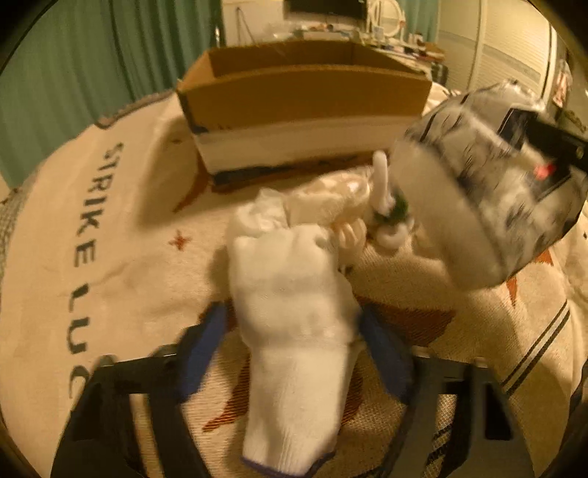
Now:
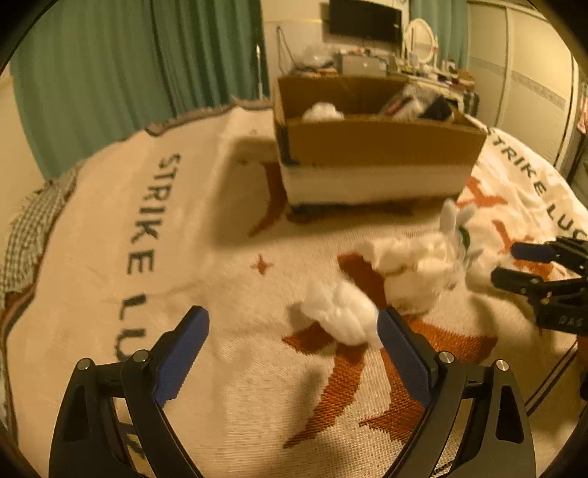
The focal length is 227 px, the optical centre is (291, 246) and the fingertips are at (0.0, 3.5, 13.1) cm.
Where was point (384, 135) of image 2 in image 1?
[297, 86]
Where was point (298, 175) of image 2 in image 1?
[209, 142]
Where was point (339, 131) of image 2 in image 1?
[242, 89]
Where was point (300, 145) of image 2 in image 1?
[202, 108]
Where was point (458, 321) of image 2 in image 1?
[401, 293]
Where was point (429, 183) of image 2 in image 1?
[365, 136]
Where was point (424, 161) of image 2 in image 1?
[351, 112]
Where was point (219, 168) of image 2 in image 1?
[152, 150]
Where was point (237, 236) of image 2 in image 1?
[162, 214]
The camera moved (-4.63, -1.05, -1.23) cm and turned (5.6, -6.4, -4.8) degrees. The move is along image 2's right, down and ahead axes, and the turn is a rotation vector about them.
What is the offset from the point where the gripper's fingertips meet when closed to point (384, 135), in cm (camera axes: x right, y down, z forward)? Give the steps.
In image 1: (297, 86)
Lens distortion: too large to triangulate
Depth by eye: about 15.2 cm
Right of the camera: about 7.3 cm
Down from the camera: about -8.7 cm
From the fingertips = (right, down, depth) - fingertips = (7.3, -8.7, 15.2) - (0.0, 3.5, 13.1) = (7.3, -12.2, 2.1) cm
Between the fingers? no
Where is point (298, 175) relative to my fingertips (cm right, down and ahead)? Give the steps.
In image 1: (209, 142)
Lens distortion: too large to triangulate
Depth by eye: about 18.2 cm
Right of the camera: about 0.6 cm
Down from the camera: about -5.9 cm
From the fingertips = (right, down, depth) - fingertips = (0.6, -5.9, 18.2) - (0.0, 3.5, 13.1) = (0.6, -9.4, 5.1) cm
Between the fingers? no
